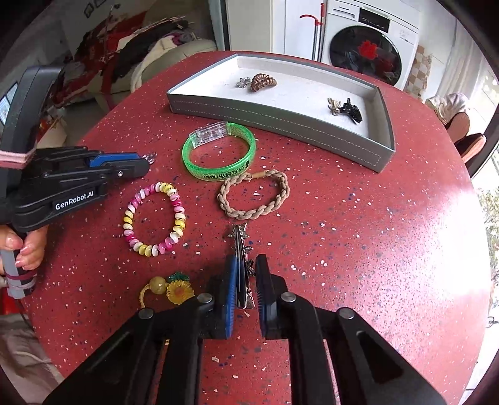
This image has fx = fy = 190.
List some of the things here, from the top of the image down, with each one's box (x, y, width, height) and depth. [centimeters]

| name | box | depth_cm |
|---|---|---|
| gray shallow box | [167, 53, 228, 119] | 22.3 |
| brown spiral hair tie | [250, 73, 27, 19] | 24.6 |
| black hair clip | [339, 98, 23, 25] | 20.4 |
| green plastic wristband | [182, 122, 74, 59] | 19.1 |
| colorful beaded bracelet | [123, 182, 63, 75] | 13.7 |
| yellow flower hair tie | [139, 272, 55, 36] | 11.8 |

